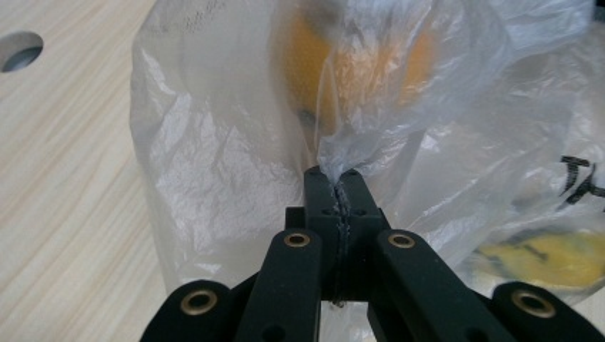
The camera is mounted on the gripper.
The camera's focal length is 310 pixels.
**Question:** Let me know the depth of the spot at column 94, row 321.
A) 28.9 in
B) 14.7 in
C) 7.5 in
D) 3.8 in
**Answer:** C

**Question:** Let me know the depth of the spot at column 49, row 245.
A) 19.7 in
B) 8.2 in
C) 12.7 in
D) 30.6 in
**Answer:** B

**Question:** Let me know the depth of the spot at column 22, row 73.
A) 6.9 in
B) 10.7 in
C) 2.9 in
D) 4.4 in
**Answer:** B

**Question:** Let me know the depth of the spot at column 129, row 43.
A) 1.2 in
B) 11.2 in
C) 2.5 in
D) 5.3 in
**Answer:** B

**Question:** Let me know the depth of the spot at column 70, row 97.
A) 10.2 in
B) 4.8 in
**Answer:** A

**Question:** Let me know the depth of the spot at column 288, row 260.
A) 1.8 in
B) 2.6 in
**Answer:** B

